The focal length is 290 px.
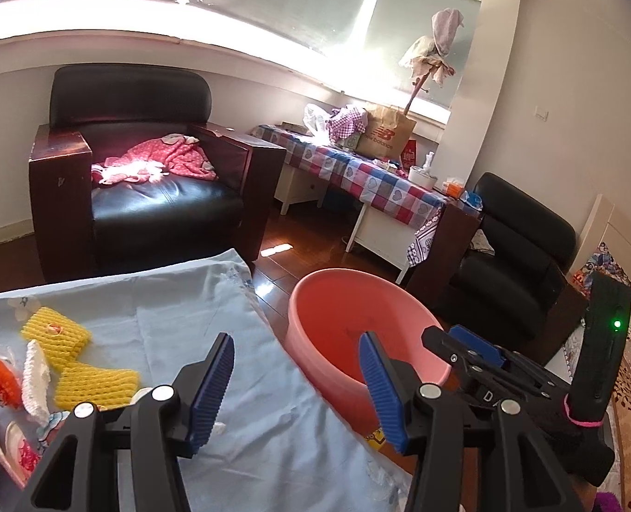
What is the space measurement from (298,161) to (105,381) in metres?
1.643

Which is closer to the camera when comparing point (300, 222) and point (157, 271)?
point (157, 271)

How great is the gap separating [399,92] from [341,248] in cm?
131.3

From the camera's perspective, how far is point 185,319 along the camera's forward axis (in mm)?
296

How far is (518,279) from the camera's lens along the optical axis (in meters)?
1.200

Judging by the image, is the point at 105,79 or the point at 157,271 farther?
the point at 105,79

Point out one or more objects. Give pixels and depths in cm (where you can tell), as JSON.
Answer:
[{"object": "orange-red wrapper", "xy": [3, 378]}, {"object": "light blue cloth", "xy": [153, 318], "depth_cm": 27.8}, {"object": "white strip", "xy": [36, 382]}]

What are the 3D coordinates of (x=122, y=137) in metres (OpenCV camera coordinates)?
(-0.777, -0.497, 0.895)

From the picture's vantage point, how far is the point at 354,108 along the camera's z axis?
5.467 ft

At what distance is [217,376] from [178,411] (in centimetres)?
2.5

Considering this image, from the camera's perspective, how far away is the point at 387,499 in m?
0.170

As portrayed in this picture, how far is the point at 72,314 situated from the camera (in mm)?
227

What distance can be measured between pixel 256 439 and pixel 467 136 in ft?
6.425

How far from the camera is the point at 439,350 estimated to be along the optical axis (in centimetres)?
18.8

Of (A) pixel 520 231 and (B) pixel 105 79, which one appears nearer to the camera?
(B) pixel 105 79

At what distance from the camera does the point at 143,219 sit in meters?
0.719

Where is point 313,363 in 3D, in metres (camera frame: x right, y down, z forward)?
(-0.001, 0.105, 0.264)

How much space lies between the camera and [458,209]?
46.62 inches
